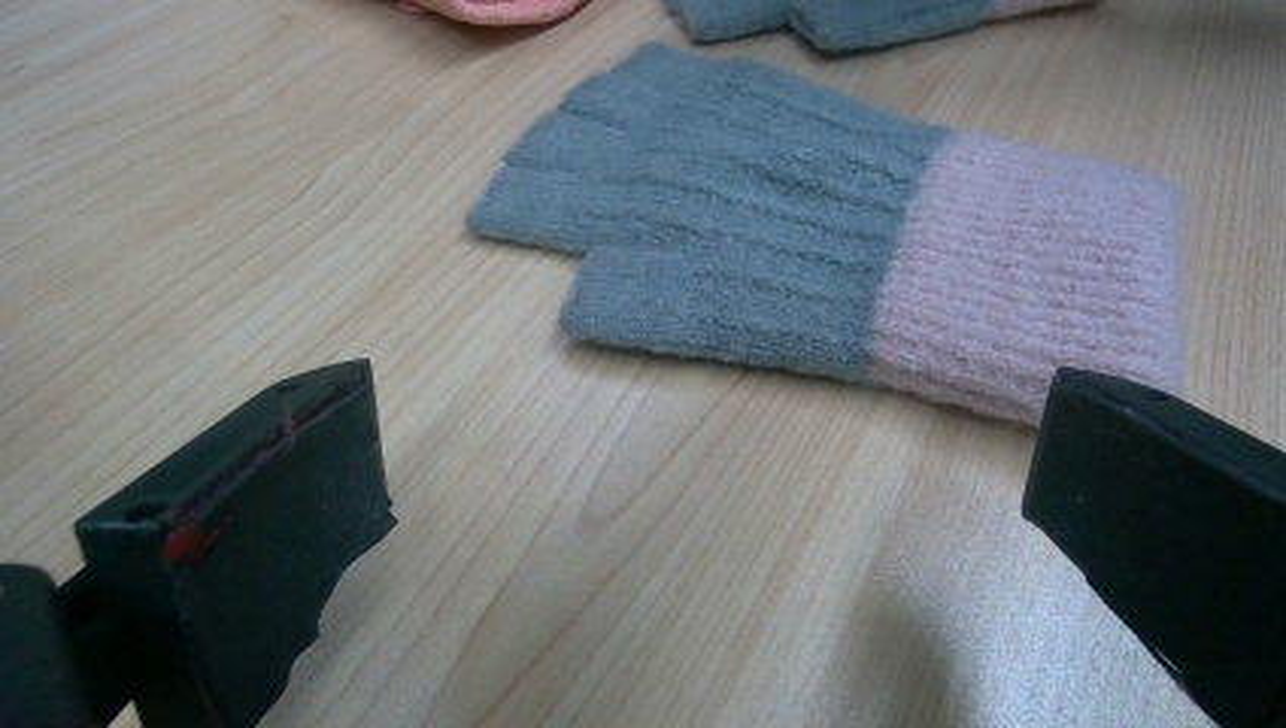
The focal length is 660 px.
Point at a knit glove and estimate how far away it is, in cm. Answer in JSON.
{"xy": [841, 241], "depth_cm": 14.8}
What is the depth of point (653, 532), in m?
0.120
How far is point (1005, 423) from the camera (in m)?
0.131
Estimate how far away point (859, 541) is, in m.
0.118
